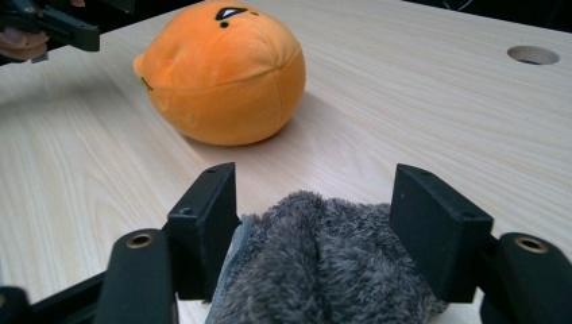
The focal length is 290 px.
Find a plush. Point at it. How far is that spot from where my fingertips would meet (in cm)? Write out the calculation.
Where the fingertips would meet: at (308, 179), depth ≈ 11.2 cm
Plush: at (223, 74), depth ≈ 19.9 cm
Forward = object depth - fingertip depth = 19.9 - 11.2 = 8.7 cm
Right of the fingertips ≈ -5.1 cm
Down from the fingertips ≈ -6.5 cm
Straight-line distance = √(forward² + right² + down²) = √(8.7² + (-5.1)² + (-6.5)²) = 12.0 cm
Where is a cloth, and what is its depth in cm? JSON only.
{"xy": [324, 263], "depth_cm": 12.8}
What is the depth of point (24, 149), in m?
0.293
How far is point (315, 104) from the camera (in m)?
0.301
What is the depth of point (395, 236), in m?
0.141
